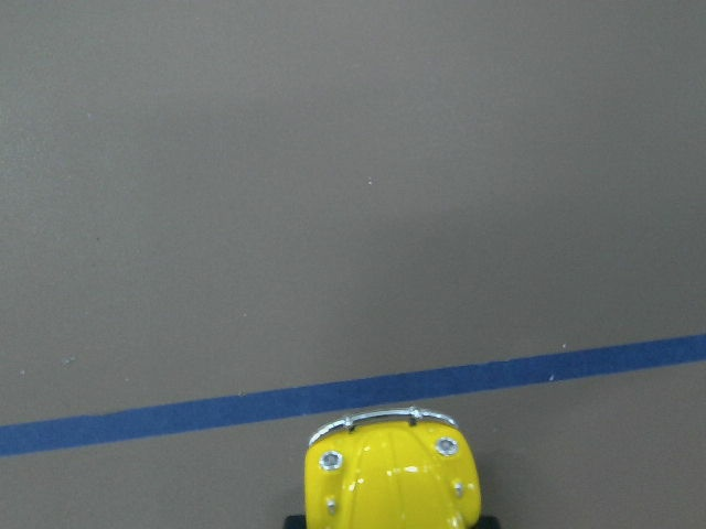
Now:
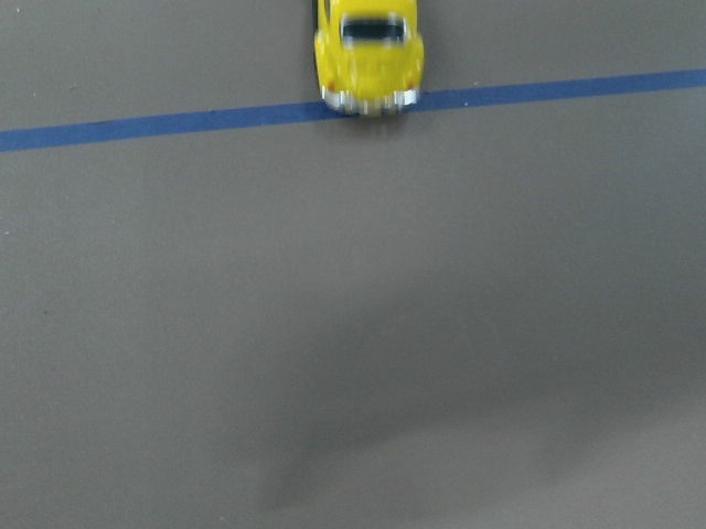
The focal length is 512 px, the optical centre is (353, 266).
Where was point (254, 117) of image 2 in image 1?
[294, 402]
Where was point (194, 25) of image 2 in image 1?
[219, 264]
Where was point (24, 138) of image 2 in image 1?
[11, 438]
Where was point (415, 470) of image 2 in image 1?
out of view
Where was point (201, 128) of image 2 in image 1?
[229, 421]
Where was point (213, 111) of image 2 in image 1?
[243, 395]
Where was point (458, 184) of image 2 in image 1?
[540, 496]
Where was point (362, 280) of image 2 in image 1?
out of view
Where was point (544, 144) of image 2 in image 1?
[643, 434]
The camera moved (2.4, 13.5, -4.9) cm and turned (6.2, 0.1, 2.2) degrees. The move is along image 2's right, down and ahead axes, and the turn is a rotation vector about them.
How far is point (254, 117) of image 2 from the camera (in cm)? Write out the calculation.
Match in image 1: (294, 402)
Lens distortion: small
With the camera's turn undone = (294, 402) rotated by (-6.2, -0.1, -2.2) degrees = (297, 466)
Shift in y = 466 - 117 = 349 px
Pixels from centre = 466 - 266 = 200 px
Depth = (focal length * move down - pixels from centre * move ahead) / shift = (512 * 13.5 - 200 * (-4.9)) / 349 = (6912 - (-980)) / 349 = 7892 / 349 = 22.6 cm
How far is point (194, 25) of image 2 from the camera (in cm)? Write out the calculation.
Match in image 1: (219, 264)
Lens distortion: small
With the camera's turn undone = (219, 264) rotated by (-6.2, -0.1, -2.2) degrees = (218, 325)
Shift in y = 325 - 25 = 300 px
Pixels from centre = 325 - 266 = 59 px
Depth = (focal length * move down - pixels from centre * move ahead) / shift = (512 * 13.5 - 59 * (-4.9)) / 300 = (6912 - (-289.1)) / 300 = 7201.1 / 300 = 24.0 cm
